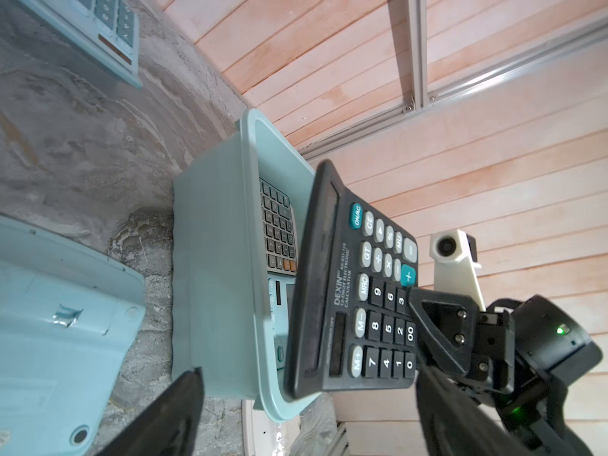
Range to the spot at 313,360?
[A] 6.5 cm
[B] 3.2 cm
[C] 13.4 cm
C
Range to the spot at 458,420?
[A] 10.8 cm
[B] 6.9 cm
B
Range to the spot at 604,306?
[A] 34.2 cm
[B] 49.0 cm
B
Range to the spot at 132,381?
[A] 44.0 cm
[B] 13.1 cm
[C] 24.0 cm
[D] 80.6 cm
C
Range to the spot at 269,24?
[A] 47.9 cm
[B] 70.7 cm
A
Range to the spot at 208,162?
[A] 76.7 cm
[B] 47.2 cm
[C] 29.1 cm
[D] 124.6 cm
C
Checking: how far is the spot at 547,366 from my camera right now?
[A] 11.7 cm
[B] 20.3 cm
B
